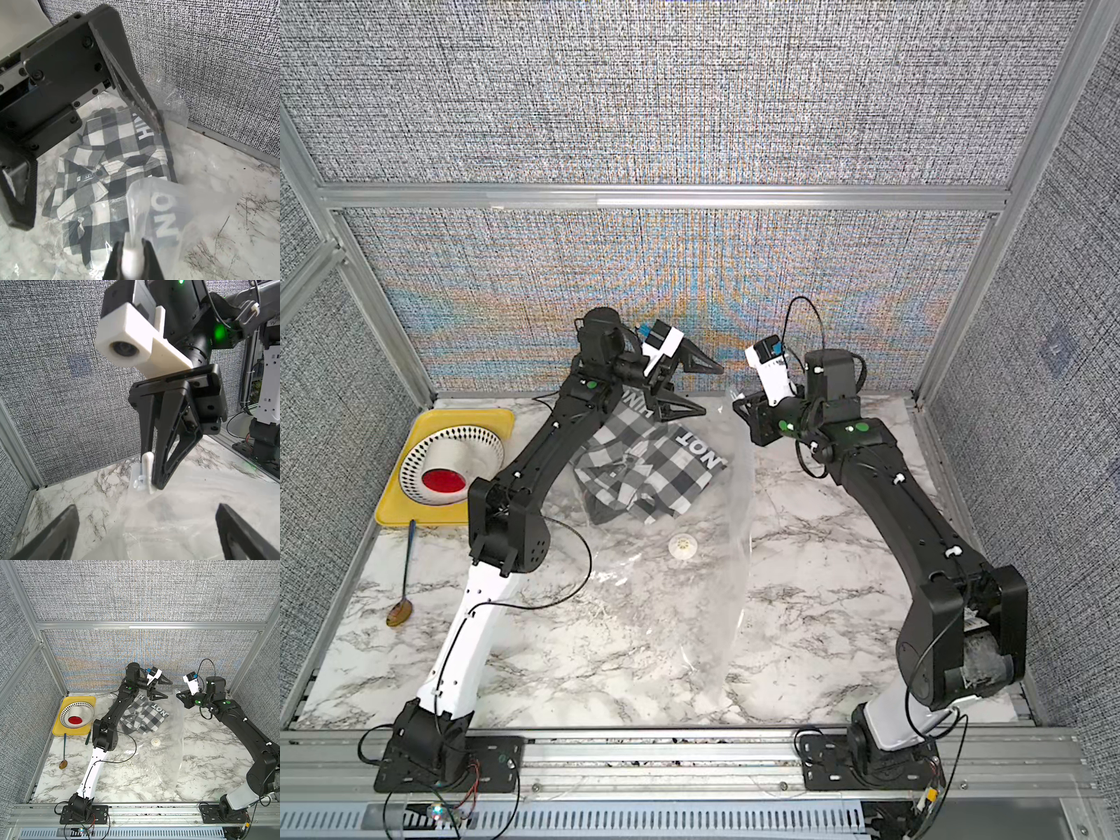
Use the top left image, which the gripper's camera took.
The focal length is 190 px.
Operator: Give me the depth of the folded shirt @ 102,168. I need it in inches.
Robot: The depth is 16.1 in.
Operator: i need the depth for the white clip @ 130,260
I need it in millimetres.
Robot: About 78 mm from the camera.
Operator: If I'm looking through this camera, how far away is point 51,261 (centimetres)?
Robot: 36.1 cm, roughly.
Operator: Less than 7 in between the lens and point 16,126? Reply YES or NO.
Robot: YES
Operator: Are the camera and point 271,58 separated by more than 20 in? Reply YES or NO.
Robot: NO
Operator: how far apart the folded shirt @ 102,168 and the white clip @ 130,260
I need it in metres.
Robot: Just about 0.339 m.
